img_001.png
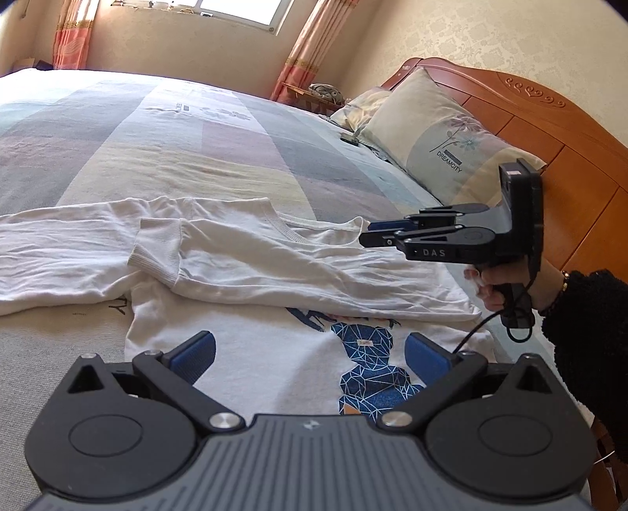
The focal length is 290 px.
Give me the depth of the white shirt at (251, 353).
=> about 21.3 cm
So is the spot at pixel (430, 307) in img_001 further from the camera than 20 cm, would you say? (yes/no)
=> yes
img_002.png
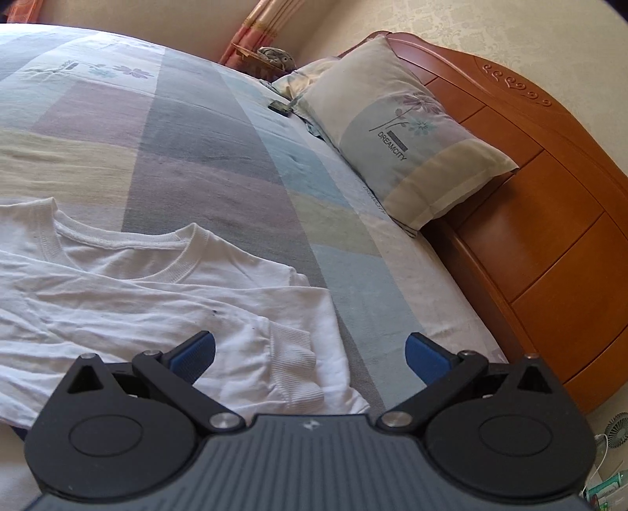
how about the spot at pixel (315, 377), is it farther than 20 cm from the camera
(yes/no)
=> yes
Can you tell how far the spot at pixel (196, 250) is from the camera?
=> about 26.5 cm
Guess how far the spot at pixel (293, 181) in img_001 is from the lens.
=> about 50.3 cm
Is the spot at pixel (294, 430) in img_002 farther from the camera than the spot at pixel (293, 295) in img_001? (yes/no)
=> no
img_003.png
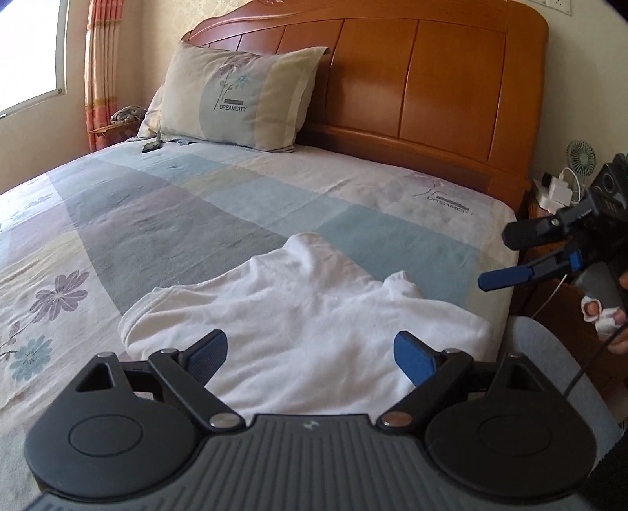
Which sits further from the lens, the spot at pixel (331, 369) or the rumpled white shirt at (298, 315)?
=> the rumpled white shirt at (298, 315)
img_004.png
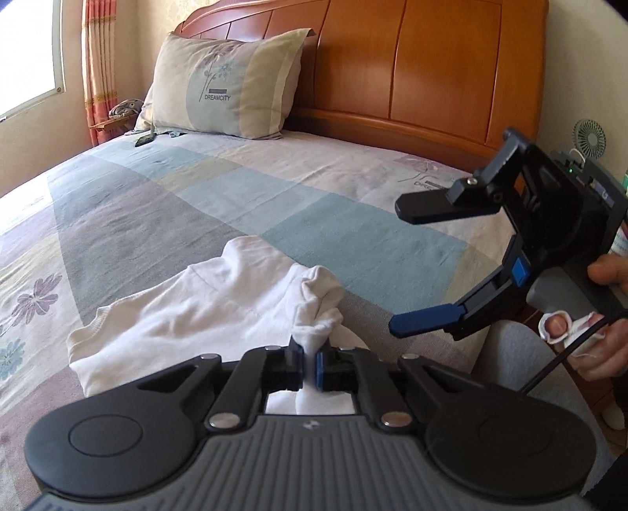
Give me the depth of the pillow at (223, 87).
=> about 71.4 cm
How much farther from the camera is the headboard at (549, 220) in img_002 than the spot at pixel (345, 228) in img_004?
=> 17.2 cm
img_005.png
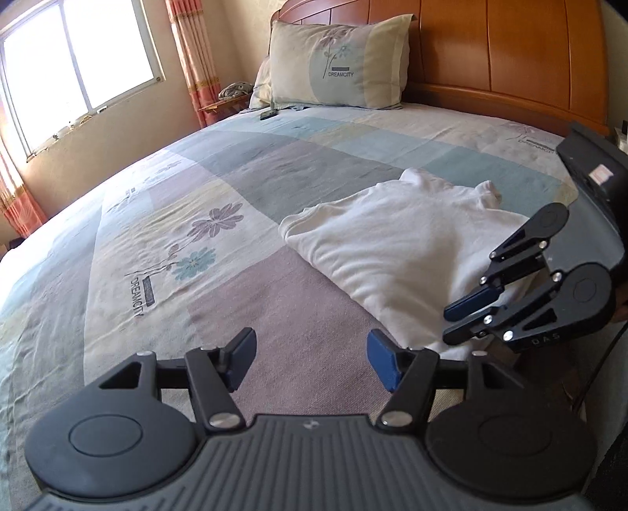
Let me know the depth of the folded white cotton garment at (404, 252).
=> about 28.0 cm
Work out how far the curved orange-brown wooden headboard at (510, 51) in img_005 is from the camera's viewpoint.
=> about 50.6 cm
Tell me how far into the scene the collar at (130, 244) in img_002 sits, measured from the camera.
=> about 22.6 cm
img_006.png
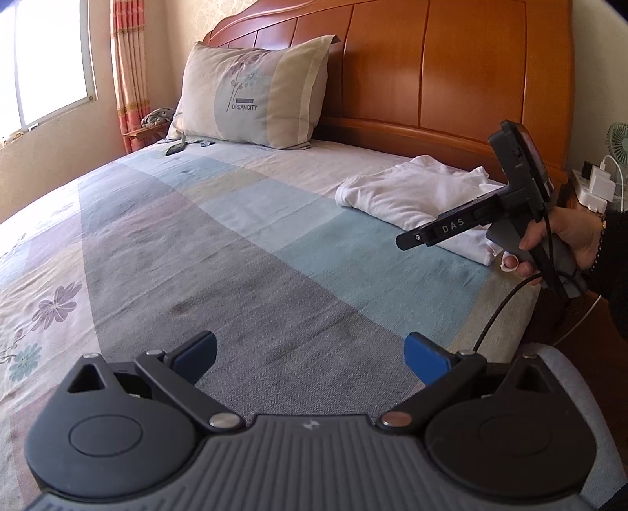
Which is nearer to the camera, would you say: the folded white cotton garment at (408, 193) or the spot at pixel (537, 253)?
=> the spot at pixel (537, 253)
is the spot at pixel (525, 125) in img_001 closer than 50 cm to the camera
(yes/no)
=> no
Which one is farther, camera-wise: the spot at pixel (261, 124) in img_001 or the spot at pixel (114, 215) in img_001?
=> the spot at pixel (261, 124) in img_001
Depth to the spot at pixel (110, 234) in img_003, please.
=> about 40.9 cm
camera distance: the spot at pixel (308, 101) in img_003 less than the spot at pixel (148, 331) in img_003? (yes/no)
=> no
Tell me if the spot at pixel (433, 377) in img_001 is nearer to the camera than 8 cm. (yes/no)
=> no
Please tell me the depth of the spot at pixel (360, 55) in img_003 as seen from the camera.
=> about 71.0 cm
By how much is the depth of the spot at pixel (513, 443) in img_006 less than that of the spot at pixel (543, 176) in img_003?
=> 59.3 cm
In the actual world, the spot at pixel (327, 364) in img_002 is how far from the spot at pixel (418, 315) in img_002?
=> about 25.6 cm
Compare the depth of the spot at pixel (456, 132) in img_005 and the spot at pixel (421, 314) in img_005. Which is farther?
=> the spot at pixel (456, 132) in img_005
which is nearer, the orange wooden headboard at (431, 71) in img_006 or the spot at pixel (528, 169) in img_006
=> the spot at pixel (528, 169) in img_006
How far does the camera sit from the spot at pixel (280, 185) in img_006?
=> about 56.8 cm
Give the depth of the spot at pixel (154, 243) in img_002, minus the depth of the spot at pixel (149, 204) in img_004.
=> -22.8 cm
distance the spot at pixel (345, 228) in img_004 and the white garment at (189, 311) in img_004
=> about 23.6 cm
